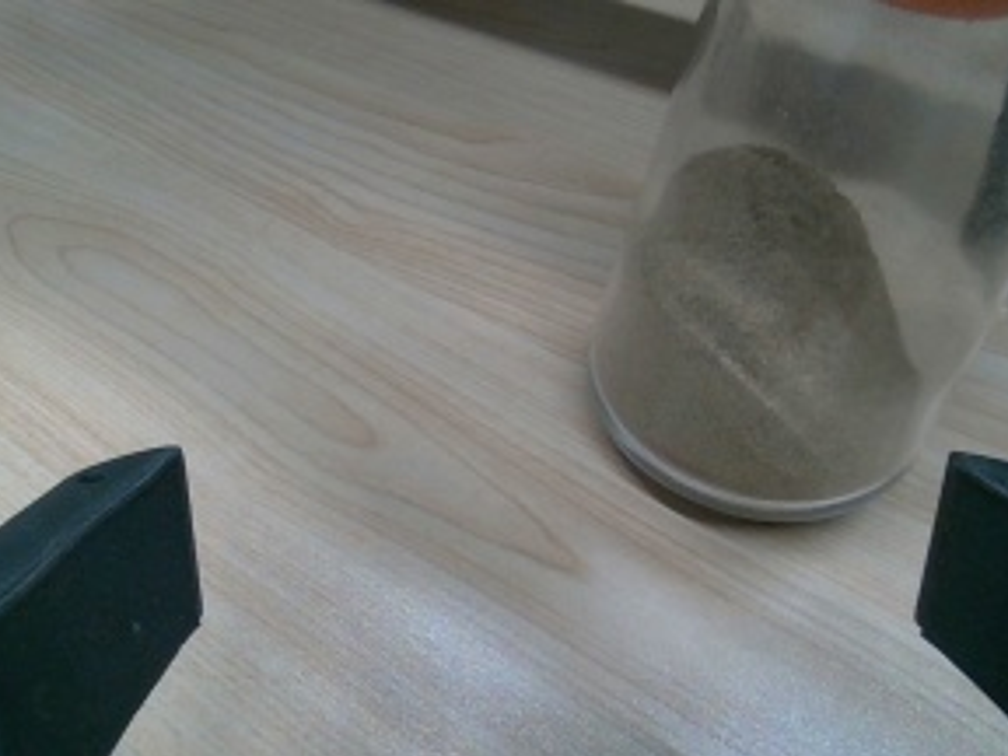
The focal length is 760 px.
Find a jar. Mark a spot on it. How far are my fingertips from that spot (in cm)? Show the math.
Where the fingertips would meet: at (549, 464), depth ≈ 11.2 cm
Jar: at (883, 120), depth ≈ 9.6 cm
Forward = object depth − fingertip depth = 9.6 − 11.2 = -1.6 cm
Right of the fingertips ≈ 4.1 cm
Down from the fingertips ≈ -4.4 cm
Distance = √(forward² + right² + down²) = √((-1.6)² + 4.1² + (-4.4)²) = 6.2 cm
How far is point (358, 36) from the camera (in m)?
0.289
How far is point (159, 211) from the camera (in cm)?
19.4
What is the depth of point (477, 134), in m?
0.239
